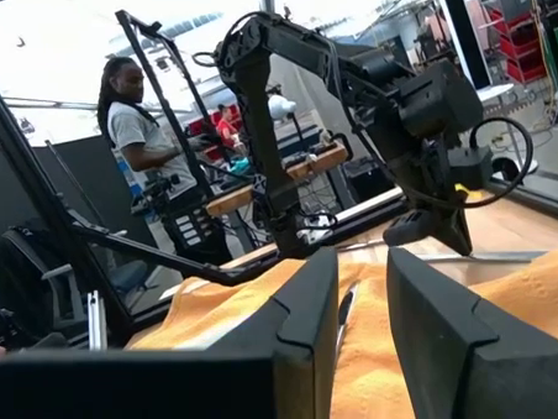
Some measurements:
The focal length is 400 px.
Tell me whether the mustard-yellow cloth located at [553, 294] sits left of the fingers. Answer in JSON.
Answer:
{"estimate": false}
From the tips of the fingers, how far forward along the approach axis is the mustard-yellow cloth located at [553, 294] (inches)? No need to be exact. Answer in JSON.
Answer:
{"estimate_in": 7}
